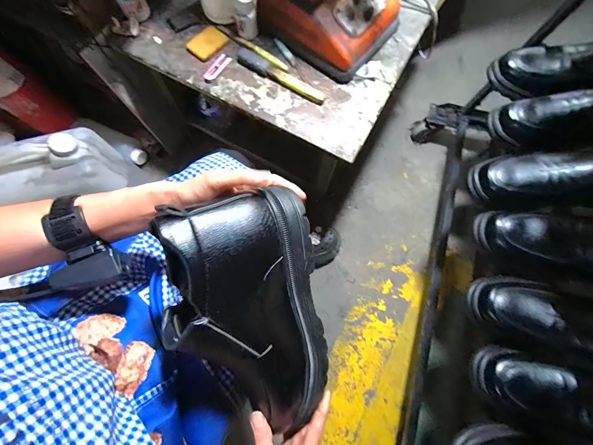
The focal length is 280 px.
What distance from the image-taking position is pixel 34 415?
0.188m

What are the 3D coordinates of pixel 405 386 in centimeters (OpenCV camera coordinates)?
(30.6, 45.8, 77.2)

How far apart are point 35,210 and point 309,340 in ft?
1.022

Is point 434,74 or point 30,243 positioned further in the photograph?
point 434,74

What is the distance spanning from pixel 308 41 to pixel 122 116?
675 mm

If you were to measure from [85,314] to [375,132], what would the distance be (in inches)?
35.56

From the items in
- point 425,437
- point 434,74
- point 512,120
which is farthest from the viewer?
point 434,74

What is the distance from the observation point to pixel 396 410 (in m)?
0.764

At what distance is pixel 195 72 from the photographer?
1.788 ft

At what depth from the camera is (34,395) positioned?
0.197 m

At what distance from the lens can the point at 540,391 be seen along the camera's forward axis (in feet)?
1.327

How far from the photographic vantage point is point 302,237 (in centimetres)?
29.3

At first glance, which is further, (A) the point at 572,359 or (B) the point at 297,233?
(A) the point at 572,359

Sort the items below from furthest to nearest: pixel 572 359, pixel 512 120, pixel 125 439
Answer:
pixel 512 120
pixel 572 359
pixel 125 439

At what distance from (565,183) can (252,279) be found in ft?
1.685

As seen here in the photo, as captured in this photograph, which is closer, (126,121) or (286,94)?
(286,94)

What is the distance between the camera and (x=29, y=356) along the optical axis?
0.723 feet

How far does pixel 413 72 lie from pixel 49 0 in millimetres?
1037

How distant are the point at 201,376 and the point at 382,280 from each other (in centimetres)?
62.7

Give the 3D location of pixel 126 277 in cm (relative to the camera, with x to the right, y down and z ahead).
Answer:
(-23.9, 7.8, 39.0)

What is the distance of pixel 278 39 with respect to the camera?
1.809 ft

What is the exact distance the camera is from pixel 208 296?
256 mm

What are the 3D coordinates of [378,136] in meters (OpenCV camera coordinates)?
(0.280, -0.292, 0.939)
